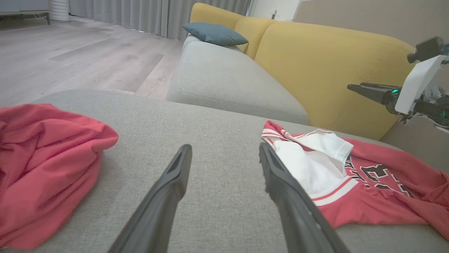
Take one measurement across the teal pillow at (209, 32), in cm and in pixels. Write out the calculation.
True size ≈ 64.6 cm
Opposite edges: (182, 25), (248, 42)
Apparent size = √((248 - 182)² + (42 - 25)²) = 68 px
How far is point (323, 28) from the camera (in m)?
0.825
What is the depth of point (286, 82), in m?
0.955
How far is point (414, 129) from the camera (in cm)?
62.7
